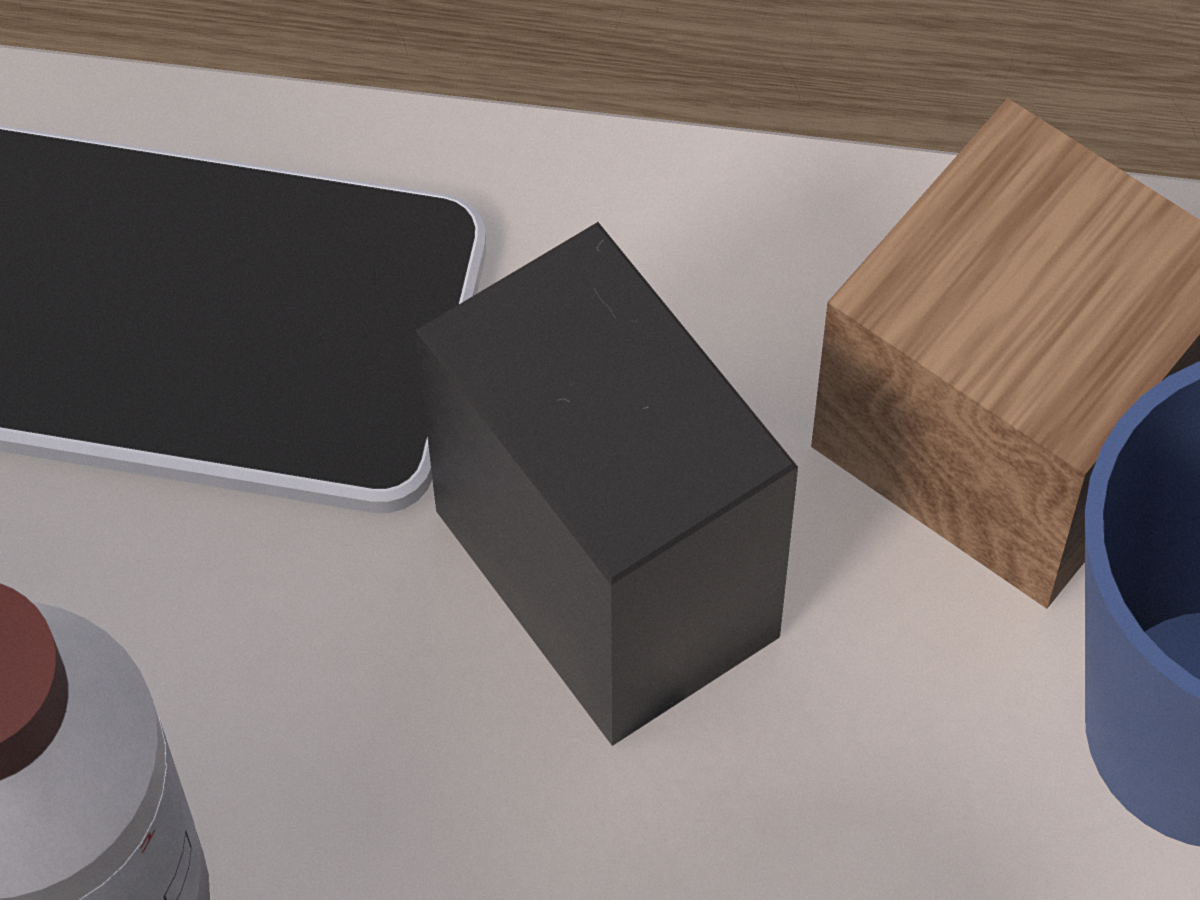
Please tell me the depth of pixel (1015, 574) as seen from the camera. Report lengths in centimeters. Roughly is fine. 61
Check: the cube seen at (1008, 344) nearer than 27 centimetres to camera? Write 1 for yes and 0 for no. 0
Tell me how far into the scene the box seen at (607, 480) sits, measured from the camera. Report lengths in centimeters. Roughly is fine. 55
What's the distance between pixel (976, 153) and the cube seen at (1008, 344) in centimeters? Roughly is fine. 4
